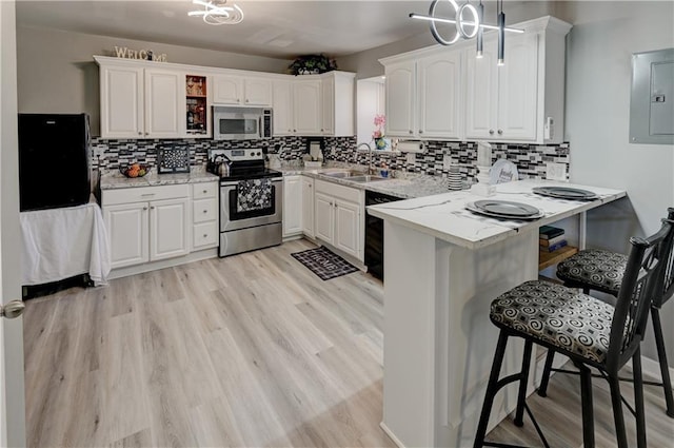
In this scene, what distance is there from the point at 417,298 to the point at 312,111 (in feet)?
13.2

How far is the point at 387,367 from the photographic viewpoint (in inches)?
72.0

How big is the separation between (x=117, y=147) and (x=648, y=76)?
15.3 feet

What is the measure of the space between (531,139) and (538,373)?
4.90ft

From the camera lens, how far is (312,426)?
6.33 ft

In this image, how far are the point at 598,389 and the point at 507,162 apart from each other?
165cm

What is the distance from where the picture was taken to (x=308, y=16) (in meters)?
3.41

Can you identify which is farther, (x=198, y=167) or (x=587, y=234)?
(x=198, y=167)

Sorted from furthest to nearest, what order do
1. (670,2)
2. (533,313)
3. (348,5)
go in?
(348,5)
(670,2)
(533,313)

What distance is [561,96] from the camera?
2664 millimetres

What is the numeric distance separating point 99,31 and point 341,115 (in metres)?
2.68

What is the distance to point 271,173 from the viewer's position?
4.70 metres

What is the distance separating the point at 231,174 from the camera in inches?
179

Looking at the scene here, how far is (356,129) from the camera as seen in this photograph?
16.4 feet

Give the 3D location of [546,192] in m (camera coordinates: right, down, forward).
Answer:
(1.20, -0.18, 2.26)

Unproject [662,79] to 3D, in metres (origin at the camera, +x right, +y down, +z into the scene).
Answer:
(1.84, -0.82, 2.22)

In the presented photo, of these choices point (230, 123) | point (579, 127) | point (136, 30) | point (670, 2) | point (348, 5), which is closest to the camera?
point (670, 2)

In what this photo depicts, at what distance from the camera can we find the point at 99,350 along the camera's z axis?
8.47ft

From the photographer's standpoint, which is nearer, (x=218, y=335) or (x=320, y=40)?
(x=218, y=335)

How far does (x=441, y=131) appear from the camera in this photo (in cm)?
334

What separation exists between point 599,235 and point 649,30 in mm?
1238

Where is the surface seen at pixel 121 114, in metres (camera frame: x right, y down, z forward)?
(-2.20, -1.12, 4.01)

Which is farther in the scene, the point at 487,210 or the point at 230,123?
the point at 230,123
